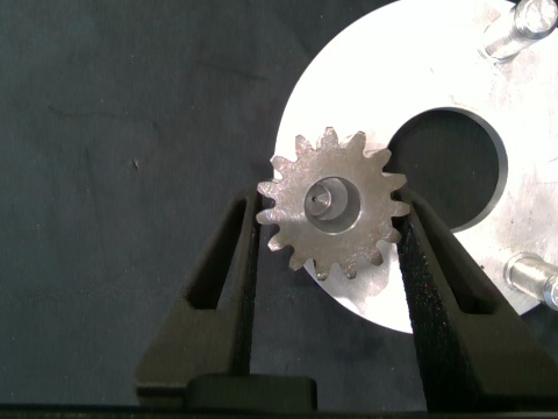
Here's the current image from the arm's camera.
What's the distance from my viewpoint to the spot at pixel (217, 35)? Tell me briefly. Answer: It's about 0.152 meters away.
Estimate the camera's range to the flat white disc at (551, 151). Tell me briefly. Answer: It's 0.145 meters away.
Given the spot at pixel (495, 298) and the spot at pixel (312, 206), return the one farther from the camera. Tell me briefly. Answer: It would be the spot at pixel (312, 206).
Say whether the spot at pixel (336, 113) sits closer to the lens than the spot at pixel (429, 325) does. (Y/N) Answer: N
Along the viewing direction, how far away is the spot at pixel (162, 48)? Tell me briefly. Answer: It's 0.154 meters away.
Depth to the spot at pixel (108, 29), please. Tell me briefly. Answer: The camera is 0.154 meters from the spot at pixel (108, 29).
